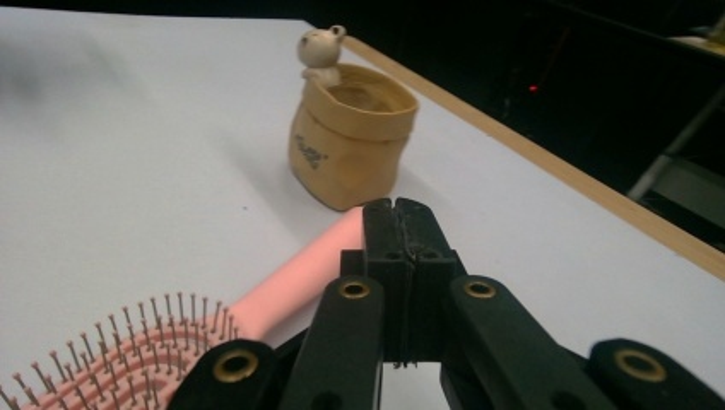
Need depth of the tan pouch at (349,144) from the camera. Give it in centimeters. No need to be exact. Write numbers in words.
Twenty-three centimetres
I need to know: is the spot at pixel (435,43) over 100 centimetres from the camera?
Yep
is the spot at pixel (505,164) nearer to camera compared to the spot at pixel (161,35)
Yep
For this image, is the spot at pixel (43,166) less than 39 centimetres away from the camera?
Yep
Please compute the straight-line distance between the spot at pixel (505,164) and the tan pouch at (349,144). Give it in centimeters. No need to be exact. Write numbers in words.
Twenty centimetres
